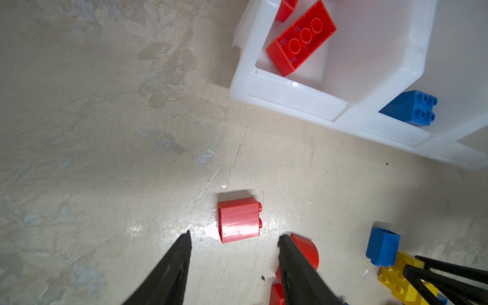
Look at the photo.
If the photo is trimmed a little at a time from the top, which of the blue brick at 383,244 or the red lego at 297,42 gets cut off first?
the red lego
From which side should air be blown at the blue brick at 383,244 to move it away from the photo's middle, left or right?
left
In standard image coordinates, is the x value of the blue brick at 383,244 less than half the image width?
no
